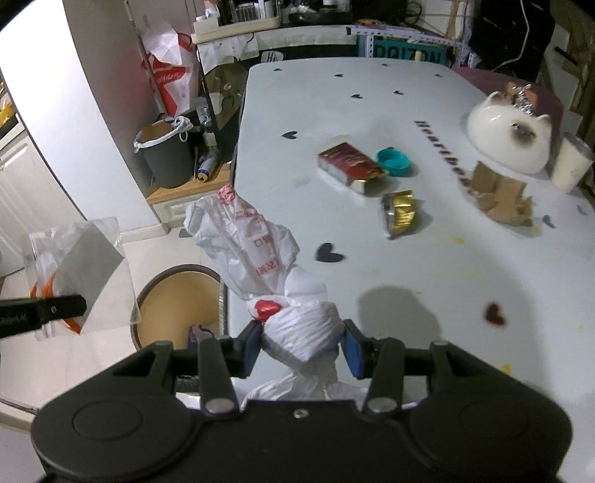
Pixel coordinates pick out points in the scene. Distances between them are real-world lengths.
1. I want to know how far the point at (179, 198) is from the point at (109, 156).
394 millimeters
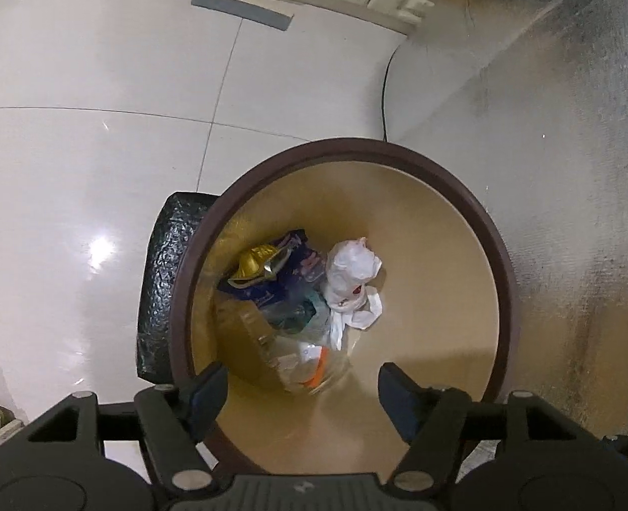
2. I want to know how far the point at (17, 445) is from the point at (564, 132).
433 millimeters
